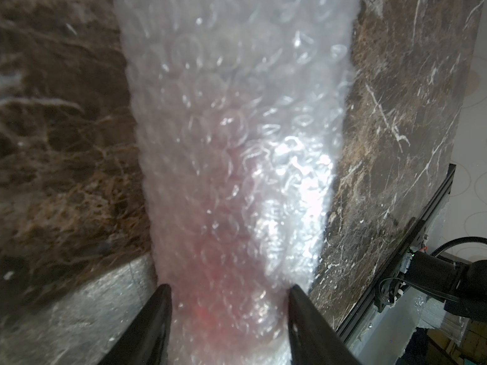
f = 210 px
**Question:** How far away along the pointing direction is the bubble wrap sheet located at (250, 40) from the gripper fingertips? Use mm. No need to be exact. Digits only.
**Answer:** 9

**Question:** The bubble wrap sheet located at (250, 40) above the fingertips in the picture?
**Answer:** yes

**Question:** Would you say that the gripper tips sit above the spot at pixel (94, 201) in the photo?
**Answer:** no

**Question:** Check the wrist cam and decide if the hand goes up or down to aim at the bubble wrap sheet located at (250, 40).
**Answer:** up

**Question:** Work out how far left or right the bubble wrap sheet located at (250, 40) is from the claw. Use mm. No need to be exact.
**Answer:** right 7

